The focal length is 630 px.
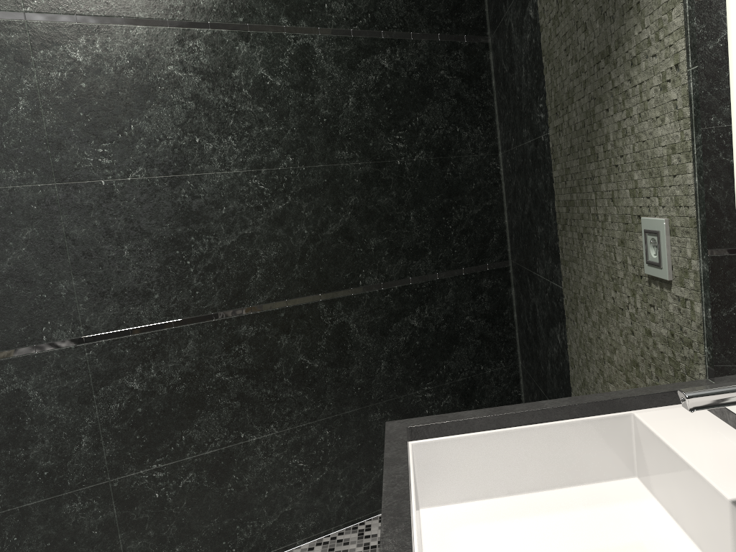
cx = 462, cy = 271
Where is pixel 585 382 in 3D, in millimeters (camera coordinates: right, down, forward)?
(407, 368, 2077)

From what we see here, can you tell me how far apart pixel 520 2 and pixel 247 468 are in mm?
2165

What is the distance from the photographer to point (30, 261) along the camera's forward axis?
2166 millimetres

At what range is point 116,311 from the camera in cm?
231

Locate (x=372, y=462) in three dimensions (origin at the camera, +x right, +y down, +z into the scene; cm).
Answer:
(-42, 88, 291)

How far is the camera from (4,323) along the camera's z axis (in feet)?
7.01

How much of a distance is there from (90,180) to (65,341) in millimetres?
581

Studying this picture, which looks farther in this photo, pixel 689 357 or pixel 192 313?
pixel 192 313

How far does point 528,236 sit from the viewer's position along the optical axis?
108 inches

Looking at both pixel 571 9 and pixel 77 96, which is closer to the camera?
pixel 571 9

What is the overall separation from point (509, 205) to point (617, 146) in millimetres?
1589

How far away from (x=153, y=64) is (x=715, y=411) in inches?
89.0

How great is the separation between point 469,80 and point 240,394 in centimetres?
180

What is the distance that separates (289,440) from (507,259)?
1378 mm

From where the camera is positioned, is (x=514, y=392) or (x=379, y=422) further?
(x=514, y=392)

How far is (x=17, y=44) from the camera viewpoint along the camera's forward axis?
2.12m

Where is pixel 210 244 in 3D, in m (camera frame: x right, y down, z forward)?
(-0.99, -0.11, 2.48)

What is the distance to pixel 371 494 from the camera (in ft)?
9.55

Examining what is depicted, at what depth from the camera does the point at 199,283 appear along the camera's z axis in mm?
2463

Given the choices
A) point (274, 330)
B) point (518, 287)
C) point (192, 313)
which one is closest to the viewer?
point (192, 313)

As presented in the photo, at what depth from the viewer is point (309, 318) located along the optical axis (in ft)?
8.89

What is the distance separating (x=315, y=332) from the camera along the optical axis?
2728 mm

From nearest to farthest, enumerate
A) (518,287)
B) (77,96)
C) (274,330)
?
(77,96) → (274,330) → (518,287)
